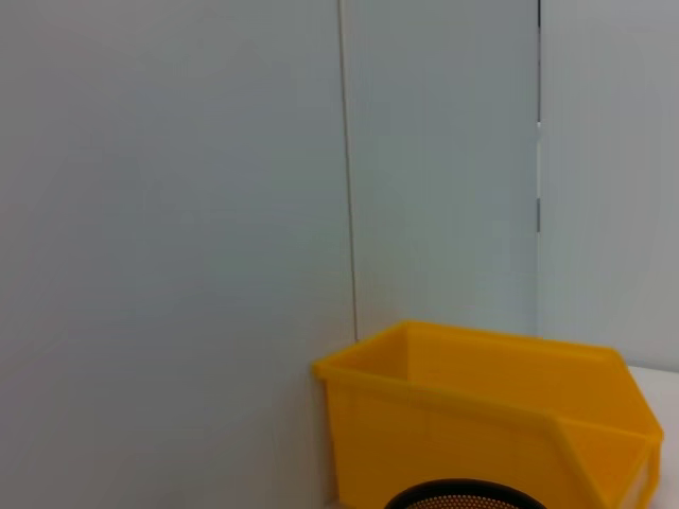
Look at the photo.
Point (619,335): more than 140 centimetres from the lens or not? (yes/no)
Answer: No
